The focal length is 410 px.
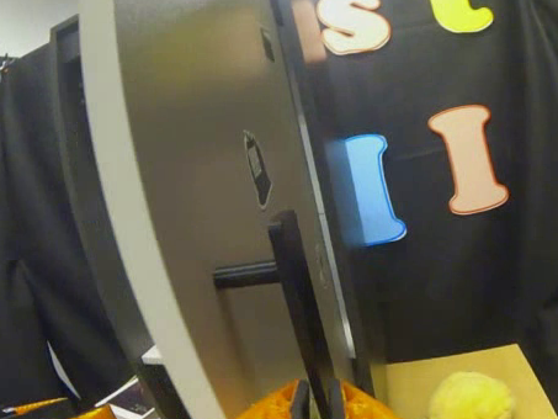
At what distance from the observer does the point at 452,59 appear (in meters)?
0.92

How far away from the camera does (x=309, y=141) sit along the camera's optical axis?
461mm

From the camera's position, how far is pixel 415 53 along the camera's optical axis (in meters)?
0.94

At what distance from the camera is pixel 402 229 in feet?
3.20

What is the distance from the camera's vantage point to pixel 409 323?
103.9 centimetres

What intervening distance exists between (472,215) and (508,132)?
27.6cm

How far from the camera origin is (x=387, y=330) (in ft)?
3.46

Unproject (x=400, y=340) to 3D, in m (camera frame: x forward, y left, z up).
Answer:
(1.053, -0.350, -0.435)

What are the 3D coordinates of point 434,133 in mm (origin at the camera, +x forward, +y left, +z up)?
(955, -401, 228)

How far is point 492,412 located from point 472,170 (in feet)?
2.24

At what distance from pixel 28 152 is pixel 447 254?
1222mm

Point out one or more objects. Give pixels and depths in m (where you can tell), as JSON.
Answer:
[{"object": "yellow fuzzy ball", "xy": [469, 407], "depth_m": 0.547}, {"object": "door", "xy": [165, 173]}]

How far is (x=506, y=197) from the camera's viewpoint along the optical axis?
3.058 feet

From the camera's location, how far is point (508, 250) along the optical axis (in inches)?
37.46

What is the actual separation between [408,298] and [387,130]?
52.8 centimetres
